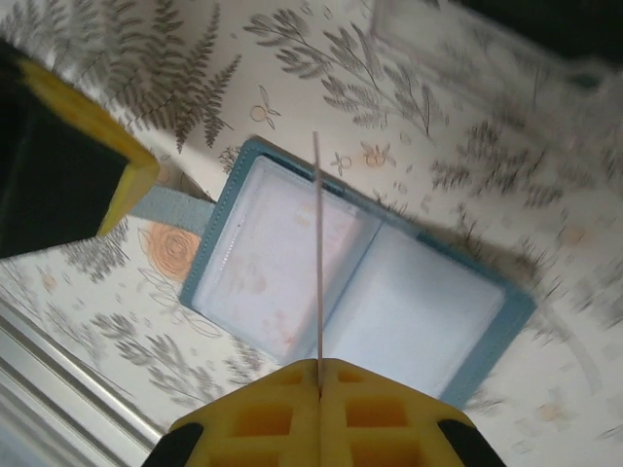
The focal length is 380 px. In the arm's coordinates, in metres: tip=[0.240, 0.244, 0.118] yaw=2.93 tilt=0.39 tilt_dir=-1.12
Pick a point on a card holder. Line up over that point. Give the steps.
Card holder: at (419, 315)
Spot straight below the gripper: (363, 283)
Offset right in the picture ≈ 0.026 m
Offset up in the picture ≈ -0.014 m
Picture right, in the arm's axes = (cos(yaw), sin(yaw)) = (cos(2.93), sin(2.93)) = (-0.978, 0.210)
Picture up, in the arm's axes = (-sin(yaw), cos(yaw)) = (-0.210, -0.978)
Move = offset right × picture right + offset up × picture up = 0.026 × (-0.978, 0.210) + (-0.014) × (-0.210, -0.978) = (-0.022, 0.019) m
Goal = tip + move = (0.240, 0.244) + (-0.022, 0.019) = (0.218, 0.263) m
Length of the move = √((-0.022)² + 0.019²) = 0.029 m
Already lined up (within 0.02 m)? 0.029 ≥ 0.02, so no
